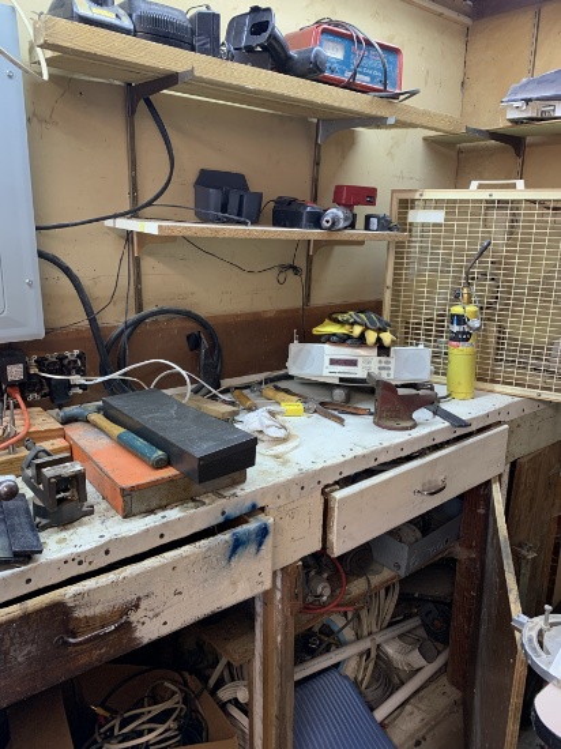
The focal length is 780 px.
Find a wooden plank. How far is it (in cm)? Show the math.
Location: (219, 76)
Opposite edges: (36, 36), (460, 130)
Apparent span = √((460 − 36)² + (130 − 36)²) = 434 px
True span ≈ 135.0 cm
Depth = focal length × true span ÷ apparent span = 780 × 135.0 ÷ 434 = 242.6 cm
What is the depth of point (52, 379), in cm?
257.0
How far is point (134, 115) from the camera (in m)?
2.680
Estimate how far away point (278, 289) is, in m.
3.292
